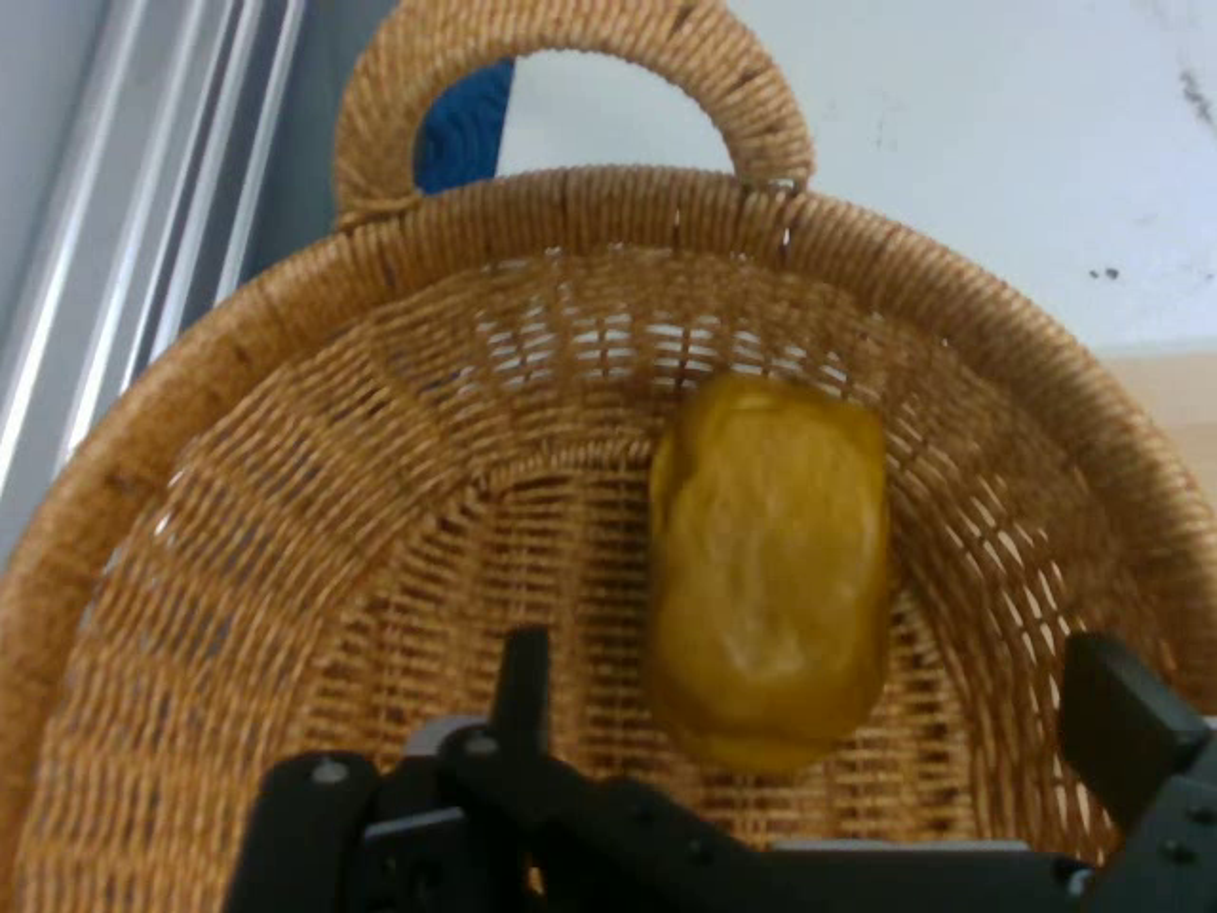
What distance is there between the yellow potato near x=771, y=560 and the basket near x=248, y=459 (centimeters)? About 13.5 cm apart.
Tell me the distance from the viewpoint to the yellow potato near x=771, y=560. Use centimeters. Approximately 24.6 cm.
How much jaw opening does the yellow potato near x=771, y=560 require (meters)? Roughly 0.052 m.
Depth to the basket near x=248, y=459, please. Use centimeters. Its depth is about 29.1 cm.
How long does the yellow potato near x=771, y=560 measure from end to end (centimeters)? 8.8 cm or so.
